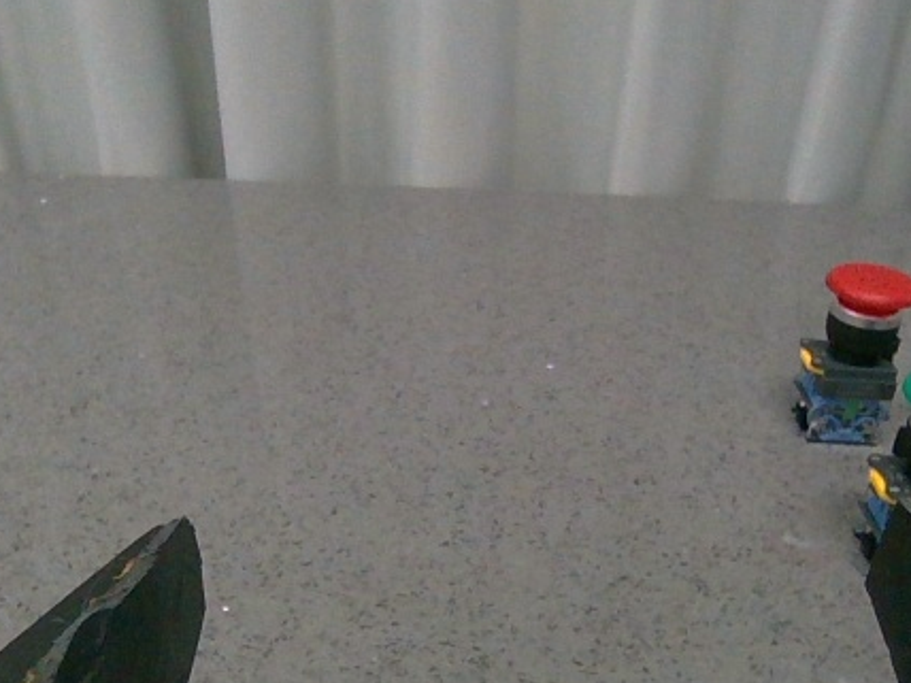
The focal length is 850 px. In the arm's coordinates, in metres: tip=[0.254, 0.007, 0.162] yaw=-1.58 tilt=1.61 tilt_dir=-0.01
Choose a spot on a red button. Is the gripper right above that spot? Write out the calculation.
Red button: at (875, 290)
Where the gripper would land: below the picture
Error right in the picture ≈ 0.171 m
Error up in the picture ≈ 0.245 m
Picture right, in the arm's axes = (cos(yaw), sin(yaw)) = (cos(-1.58), sin(-1.58)) = (-0.009, -1.000)
Picture up, in the arm's axes = (-sin(yaw), cos(yaw)) = (1.000, -0.009)
Move = error right × picture right + error up × picture up = 0.171 × (-0.009, -1.000) + 0.245 × (1.000, -0.009) = (0.243, -0.173) m
New position = tip + move = (0.254, 0.007) + (0.243, -0.173) = (0.497, -0.166) m
Length of the move = √(0.243² + (-0.173)²) = 0.298 m
Lined up (within 0.02 m)? 0.298 ≥ 0.02, so no
